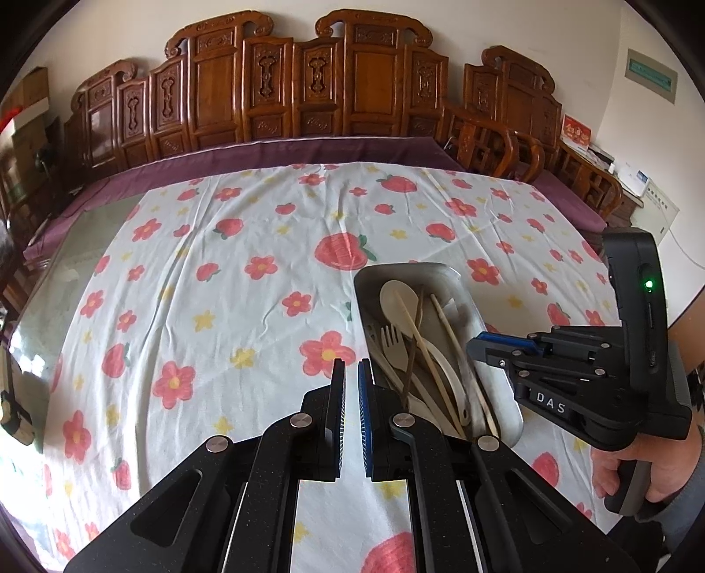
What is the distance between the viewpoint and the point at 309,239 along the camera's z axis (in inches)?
15.25

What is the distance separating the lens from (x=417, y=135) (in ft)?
3.540

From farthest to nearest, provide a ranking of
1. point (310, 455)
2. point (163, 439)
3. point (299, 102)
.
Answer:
point (299, 102)
point (163, 439)
point (310, 455)

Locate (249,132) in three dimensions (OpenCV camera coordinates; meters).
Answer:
(-0.454, -0.742, 0.968)

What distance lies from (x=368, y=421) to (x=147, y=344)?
0.308 m

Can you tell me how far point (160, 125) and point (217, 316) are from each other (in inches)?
49.02

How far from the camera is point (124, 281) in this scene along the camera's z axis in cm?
31.5

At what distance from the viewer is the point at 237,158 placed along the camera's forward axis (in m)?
0.847

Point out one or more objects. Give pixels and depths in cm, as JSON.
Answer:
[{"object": "beige fork", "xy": [390, 340], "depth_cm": 26.9}, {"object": "white cloth", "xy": [247, 309], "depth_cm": 30.3}, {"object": "beige spoon", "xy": [399, 300], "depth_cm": 29.2}, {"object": "tray", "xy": [441, 270], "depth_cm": 29.6}]

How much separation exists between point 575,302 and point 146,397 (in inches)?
24.92

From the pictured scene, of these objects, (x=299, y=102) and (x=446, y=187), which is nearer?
(x=446, y=187)

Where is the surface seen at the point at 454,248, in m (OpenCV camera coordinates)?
(0.160, -0.080, 0.400)

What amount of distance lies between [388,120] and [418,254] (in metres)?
0.983

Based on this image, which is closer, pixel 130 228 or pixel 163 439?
pixel 163 439

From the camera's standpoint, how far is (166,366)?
0.804 ft

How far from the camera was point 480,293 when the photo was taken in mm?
345

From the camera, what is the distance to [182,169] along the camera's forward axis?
810mm

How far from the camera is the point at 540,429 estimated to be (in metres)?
0.224
